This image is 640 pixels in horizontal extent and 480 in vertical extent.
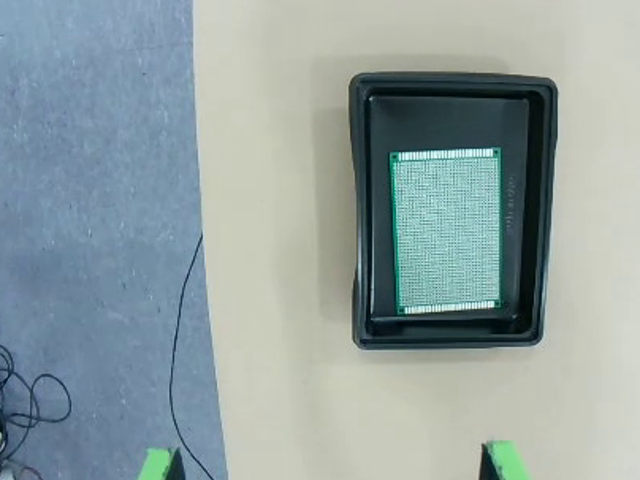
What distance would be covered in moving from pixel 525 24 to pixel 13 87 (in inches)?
49.67

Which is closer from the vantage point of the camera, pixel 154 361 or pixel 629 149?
pixel 629 149

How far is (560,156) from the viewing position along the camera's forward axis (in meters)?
0.393

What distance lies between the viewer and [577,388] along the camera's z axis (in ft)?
1.409

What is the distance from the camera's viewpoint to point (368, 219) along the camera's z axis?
37.7 cm

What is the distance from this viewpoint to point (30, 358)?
1.389m

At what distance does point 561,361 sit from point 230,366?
26.6 cm

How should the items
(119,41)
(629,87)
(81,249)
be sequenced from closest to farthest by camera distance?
(629,87) → (119,41) → (81,249)

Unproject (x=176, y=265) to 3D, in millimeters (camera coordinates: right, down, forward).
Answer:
(-336, 57, 1307)

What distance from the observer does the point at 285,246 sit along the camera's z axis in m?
0.414

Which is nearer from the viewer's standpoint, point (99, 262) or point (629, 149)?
point (629, 149)

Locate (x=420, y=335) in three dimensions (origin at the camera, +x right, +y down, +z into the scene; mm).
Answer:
(72, 67, 399)

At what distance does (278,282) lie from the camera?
1.376 feet

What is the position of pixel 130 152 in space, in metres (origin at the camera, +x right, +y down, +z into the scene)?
(-0.434, -0.204, 1.255)

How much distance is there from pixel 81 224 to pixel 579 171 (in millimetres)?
1186

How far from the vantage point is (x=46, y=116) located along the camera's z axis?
124.4 cm

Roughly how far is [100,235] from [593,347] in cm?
115.9

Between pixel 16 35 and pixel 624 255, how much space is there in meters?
1.367

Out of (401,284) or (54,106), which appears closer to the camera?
(401,284)

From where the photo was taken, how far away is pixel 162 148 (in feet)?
4.098

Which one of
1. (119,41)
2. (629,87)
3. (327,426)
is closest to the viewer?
(629,87)

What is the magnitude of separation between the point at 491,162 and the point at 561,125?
6.2cm

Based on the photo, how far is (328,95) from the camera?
39.1 centimetres
